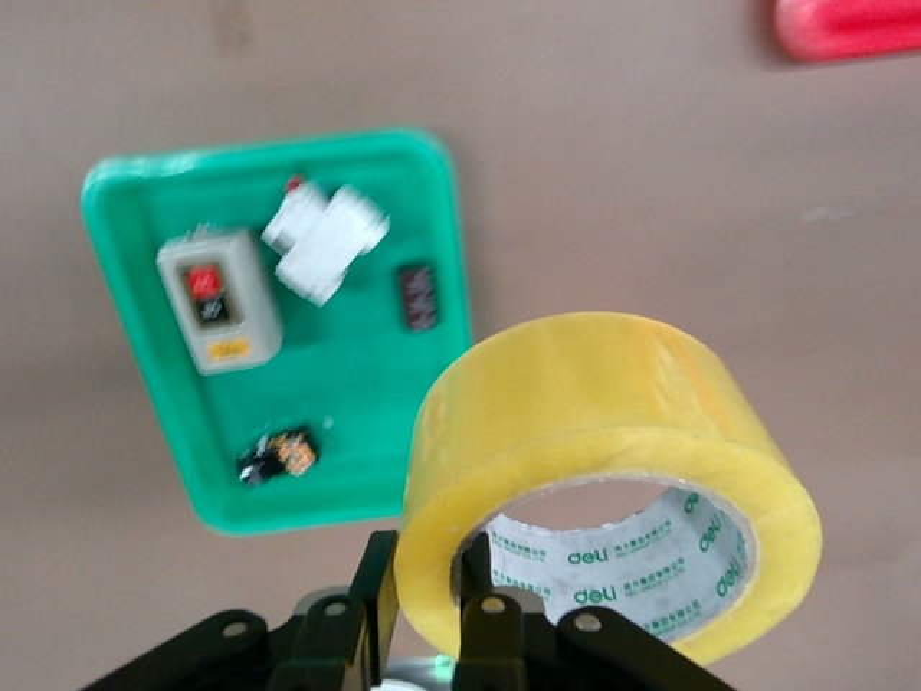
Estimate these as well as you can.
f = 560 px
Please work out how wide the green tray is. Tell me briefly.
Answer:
About 10.3 in across.
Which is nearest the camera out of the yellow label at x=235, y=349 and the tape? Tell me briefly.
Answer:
The tape, it seems.
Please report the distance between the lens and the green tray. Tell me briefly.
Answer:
That's 19.1 in.
